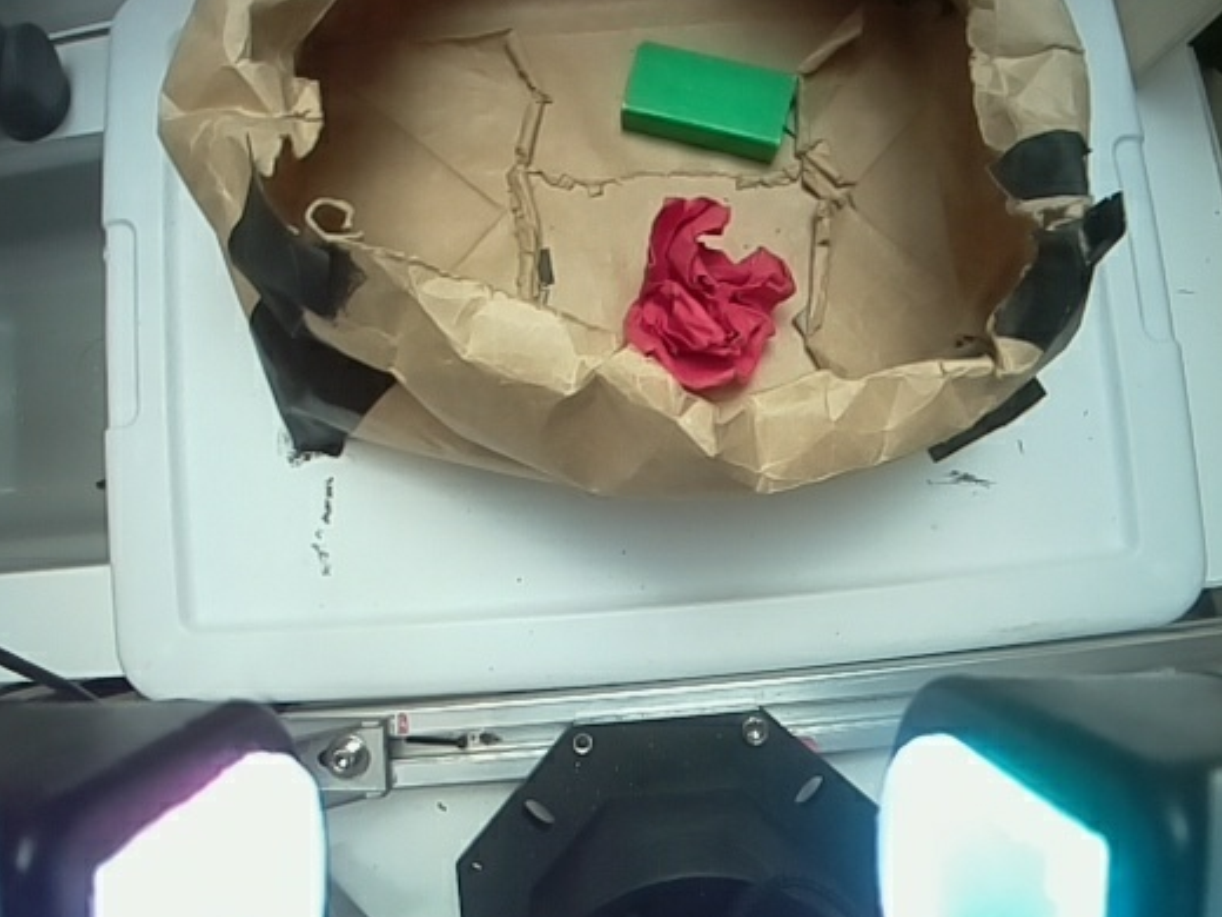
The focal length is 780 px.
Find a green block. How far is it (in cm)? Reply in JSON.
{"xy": [710, 99], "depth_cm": 28.4}
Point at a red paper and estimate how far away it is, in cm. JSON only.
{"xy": [710, 299], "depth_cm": 26.8}
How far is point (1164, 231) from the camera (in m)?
0.284
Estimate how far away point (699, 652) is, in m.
0.277
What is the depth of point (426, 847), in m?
0.275
